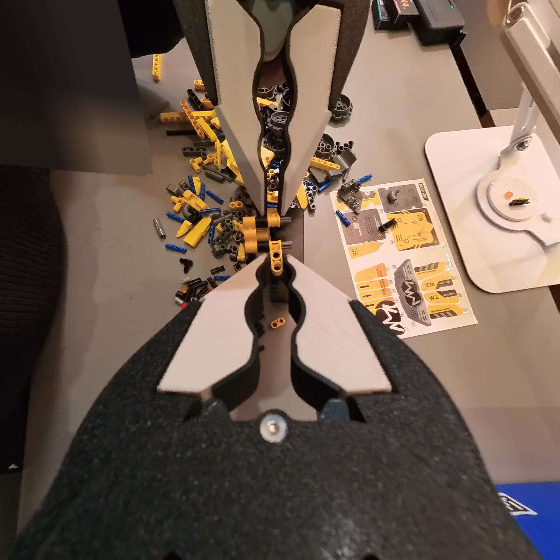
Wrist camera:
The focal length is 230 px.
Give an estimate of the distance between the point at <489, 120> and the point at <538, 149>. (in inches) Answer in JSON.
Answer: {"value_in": 3.0}
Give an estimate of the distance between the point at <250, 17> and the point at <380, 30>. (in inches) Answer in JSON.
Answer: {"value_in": 16.2}
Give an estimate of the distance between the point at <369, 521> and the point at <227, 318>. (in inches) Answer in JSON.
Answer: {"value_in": 2.5}
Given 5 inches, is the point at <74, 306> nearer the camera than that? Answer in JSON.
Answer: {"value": false}
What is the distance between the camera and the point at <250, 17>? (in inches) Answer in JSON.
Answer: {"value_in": 4.4}
